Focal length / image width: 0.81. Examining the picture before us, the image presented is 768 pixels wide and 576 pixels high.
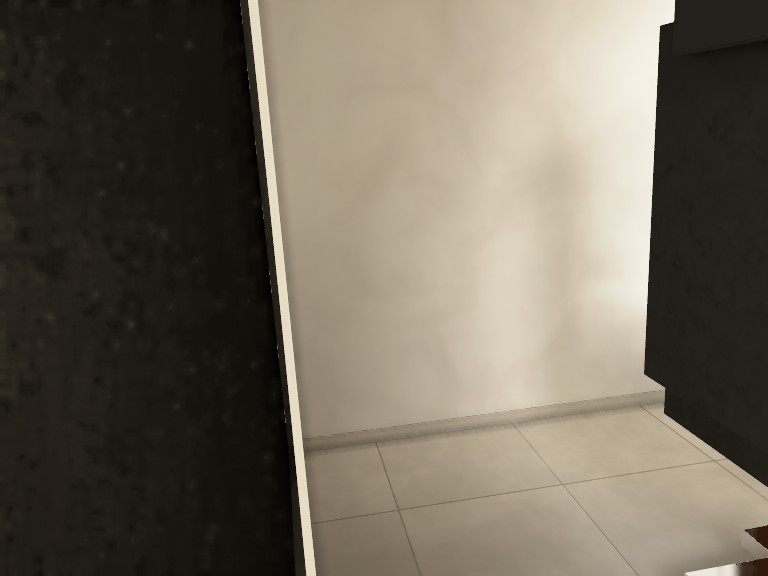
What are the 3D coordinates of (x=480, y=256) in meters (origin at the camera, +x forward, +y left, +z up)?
(2.526, -0.387, 0.126)

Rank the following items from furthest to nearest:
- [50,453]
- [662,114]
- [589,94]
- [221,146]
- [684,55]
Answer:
[589,94] > [662,114] > [684,55] > [221,146] > [50,453]

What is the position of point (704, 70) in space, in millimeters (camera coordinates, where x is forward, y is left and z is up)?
(1223, -623, 423)

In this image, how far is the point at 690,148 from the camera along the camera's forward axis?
1287 mm

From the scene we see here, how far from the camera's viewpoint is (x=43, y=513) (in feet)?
0.475

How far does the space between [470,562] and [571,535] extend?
13.60 inches

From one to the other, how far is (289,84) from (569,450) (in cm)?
174.9

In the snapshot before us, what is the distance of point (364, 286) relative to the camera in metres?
2.472

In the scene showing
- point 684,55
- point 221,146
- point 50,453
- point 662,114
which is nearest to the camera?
point 50,453

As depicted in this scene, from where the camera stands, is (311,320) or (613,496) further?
(311,320)

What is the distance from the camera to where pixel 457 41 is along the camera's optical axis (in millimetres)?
2313

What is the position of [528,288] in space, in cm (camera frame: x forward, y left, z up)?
(259.4, -59.6, -0.2)

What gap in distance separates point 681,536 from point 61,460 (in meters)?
2.166

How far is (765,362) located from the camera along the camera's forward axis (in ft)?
3.745

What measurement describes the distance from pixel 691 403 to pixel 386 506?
1.167 metres

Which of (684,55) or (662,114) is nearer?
(684,55)

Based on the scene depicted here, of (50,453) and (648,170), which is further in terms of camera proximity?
(648,170)

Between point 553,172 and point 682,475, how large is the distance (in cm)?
122.3

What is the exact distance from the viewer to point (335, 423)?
258.9 centimetres

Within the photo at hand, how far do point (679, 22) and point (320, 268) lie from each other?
152.1 centimetres

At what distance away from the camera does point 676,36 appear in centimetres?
123.4

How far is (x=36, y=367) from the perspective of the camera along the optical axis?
0.149 m

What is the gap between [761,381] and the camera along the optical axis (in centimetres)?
115.6
